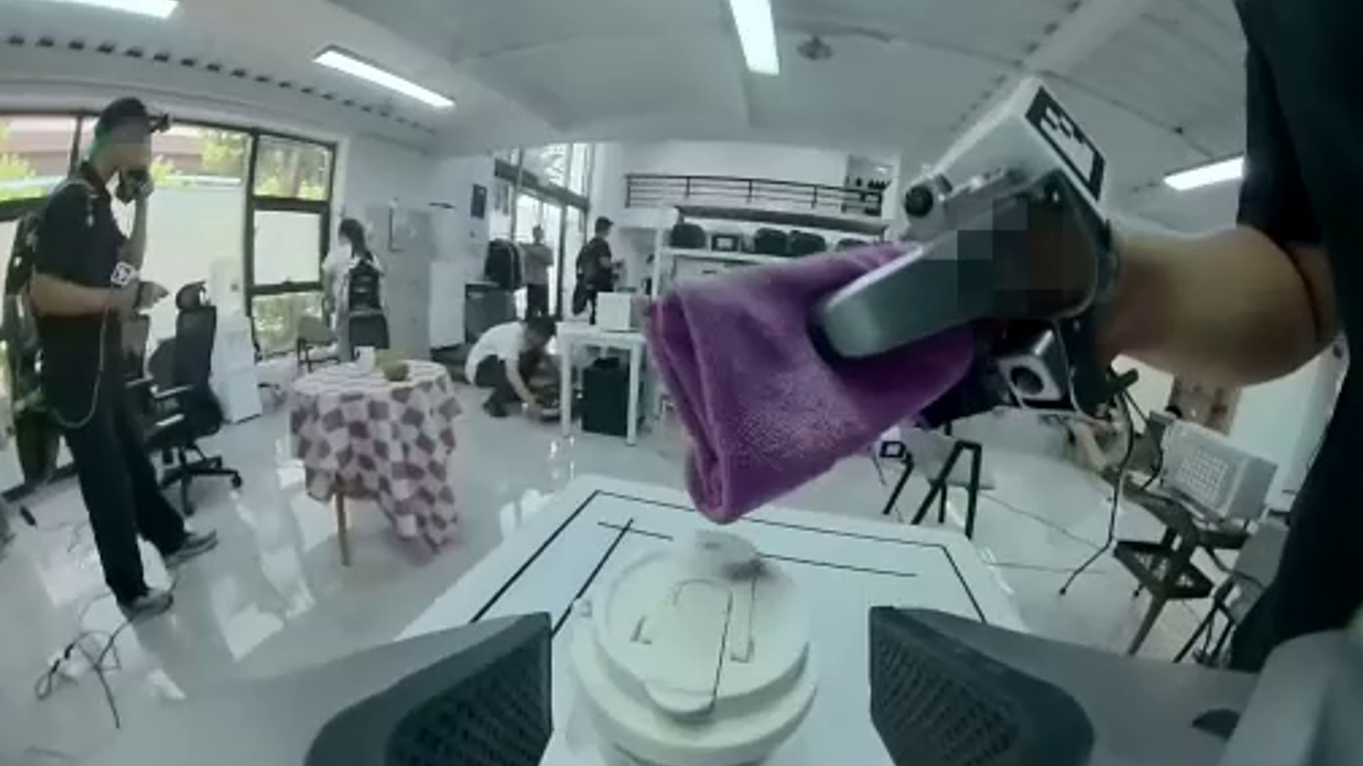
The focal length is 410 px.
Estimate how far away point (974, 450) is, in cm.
171.6
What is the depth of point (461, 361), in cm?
420.6
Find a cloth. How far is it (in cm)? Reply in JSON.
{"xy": [774, 412], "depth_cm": 13.4}
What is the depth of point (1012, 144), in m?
0.138
